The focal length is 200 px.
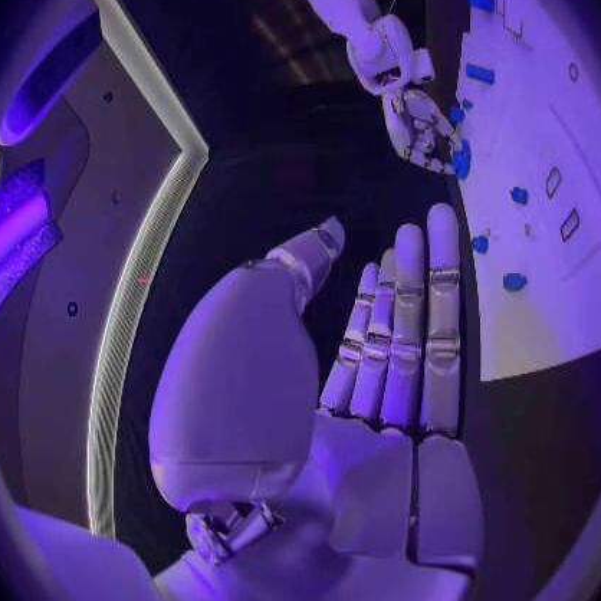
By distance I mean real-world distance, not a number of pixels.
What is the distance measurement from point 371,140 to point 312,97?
0.594 metres

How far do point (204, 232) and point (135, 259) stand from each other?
550mm

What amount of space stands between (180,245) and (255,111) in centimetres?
102.0

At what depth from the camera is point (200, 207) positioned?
1.205 m

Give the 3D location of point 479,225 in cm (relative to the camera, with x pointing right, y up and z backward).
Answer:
(28.1, 9.7, -21.7)

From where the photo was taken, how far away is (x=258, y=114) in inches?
50.07

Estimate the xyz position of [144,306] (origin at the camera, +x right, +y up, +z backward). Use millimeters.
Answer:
(-1062, -34, -1082)

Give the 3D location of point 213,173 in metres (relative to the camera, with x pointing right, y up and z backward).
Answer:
(-0.681, 0.787, -1.307)

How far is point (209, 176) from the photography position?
1322 mm

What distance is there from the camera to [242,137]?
135.3 cm

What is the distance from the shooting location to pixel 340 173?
883 millimetres

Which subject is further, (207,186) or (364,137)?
(207,186)

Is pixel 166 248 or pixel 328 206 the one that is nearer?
pixel 328 206

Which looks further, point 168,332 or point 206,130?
point 206,130

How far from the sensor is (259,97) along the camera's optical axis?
1.193 metres

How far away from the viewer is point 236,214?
1.036m

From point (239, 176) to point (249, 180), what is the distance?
0.122m

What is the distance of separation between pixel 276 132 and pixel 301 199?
25.81 inches

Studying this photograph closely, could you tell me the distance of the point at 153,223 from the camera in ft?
3.804

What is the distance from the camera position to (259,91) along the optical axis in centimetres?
116.9

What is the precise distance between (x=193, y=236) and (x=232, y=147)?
2.351ft
